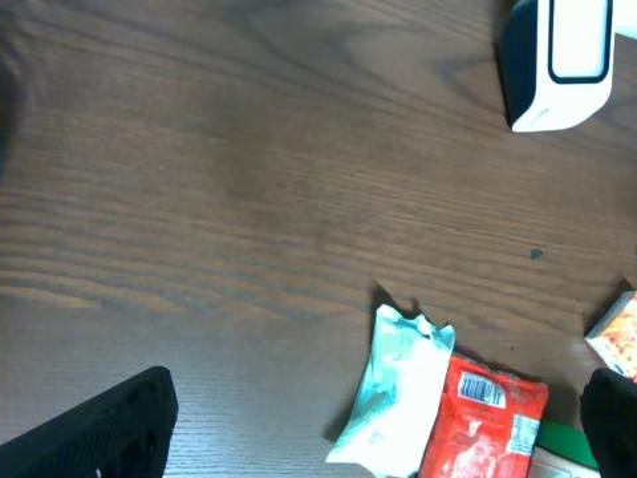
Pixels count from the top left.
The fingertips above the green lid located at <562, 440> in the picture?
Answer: Yes.
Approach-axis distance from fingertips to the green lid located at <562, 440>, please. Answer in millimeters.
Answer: 192 millimeters.
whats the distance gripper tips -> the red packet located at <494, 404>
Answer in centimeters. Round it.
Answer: 31 centimeters.
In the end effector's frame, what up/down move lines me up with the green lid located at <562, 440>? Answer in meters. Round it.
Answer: Down: 0.25 meters.
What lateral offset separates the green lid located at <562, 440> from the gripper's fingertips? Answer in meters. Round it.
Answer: Right: 0.17 meters.
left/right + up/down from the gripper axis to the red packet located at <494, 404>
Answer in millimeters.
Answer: Right: 101 millimeters / down: 213 millimeters.
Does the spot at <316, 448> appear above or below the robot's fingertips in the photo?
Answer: Below.
